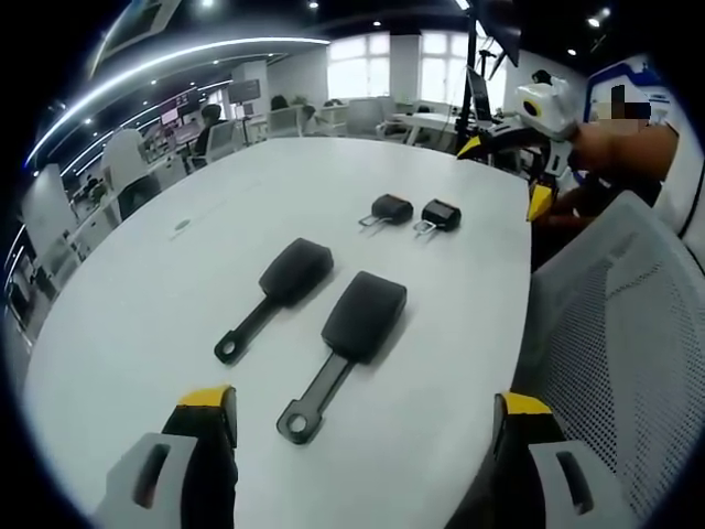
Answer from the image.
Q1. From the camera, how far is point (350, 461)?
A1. 12.8 cm

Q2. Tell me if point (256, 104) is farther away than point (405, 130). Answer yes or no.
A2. yes

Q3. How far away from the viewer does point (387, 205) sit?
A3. 31.9 cm

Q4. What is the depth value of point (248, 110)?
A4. 254.9 cm

